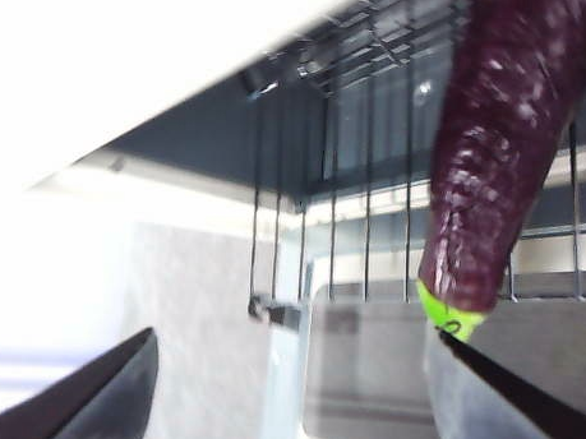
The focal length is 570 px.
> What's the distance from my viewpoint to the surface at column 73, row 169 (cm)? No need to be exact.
Around 27 cm.
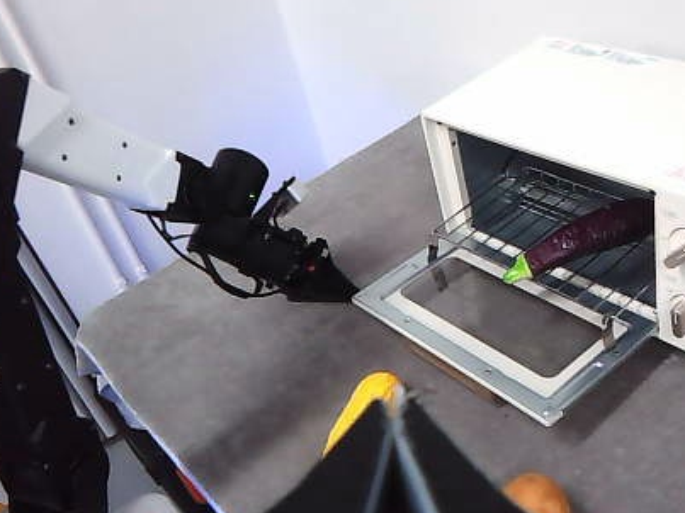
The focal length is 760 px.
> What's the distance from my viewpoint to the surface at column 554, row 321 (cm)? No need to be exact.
Around 81 cm.
